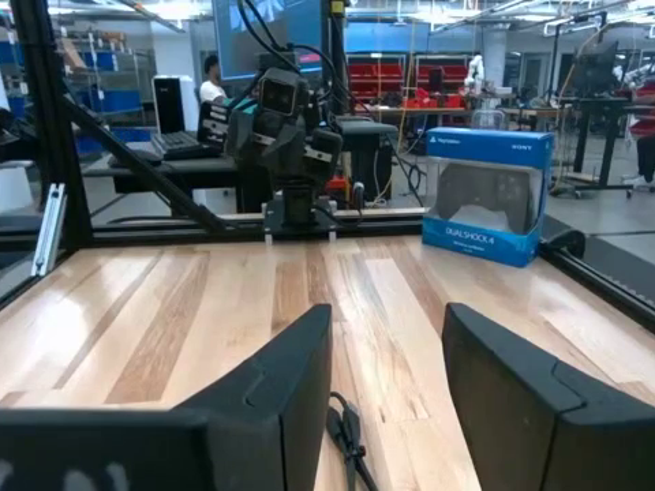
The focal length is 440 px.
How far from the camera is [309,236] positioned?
0.784 m

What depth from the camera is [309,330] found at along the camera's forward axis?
0.088 m

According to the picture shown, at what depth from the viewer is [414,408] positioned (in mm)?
372

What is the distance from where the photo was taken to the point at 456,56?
4203mm

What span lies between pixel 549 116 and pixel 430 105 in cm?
103.4

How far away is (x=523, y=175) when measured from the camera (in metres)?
0.614

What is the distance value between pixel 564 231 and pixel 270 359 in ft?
2.347

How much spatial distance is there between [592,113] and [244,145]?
3.894 m

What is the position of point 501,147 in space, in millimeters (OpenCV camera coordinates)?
(248, -139, 617)

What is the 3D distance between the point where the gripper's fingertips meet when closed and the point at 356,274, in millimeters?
536

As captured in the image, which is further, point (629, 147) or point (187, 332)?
point (629, 147)

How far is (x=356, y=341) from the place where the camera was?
47.9cm

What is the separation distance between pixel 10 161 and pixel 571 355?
2.570ft

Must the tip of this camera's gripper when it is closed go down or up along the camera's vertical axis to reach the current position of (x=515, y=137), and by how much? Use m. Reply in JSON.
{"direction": "up", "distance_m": 0.170}

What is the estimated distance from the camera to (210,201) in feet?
3.992

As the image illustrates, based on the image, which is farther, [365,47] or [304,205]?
[365,47]

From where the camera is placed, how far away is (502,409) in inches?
2.83

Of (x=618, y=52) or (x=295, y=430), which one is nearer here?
(x=295, y=430)

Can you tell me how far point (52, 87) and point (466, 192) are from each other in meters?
0.624

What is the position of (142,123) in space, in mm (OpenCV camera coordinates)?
(-1605, -1062, 3867)

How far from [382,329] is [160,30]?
13.998ft

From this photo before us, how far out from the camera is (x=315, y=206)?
77.3 centimetres

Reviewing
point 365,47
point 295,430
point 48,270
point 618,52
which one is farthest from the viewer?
point 365,47

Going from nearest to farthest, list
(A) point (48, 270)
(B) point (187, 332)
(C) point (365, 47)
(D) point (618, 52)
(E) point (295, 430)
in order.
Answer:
(E) point (295, 430), (B) point (187, 332), (A) point (48, 270), (D) point (618, 52), (C) point (365, 47)

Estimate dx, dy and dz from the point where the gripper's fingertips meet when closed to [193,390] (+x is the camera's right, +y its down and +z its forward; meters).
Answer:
(-0.136, 0.113, 0.293)

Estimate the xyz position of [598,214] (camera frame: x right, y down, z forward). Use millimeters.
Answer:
(2084, -236, 3297)

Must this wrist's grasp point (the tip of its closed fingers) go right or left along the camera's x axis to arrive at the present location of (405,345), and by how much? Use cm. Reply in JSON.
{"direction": "right", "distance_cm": 7.1}
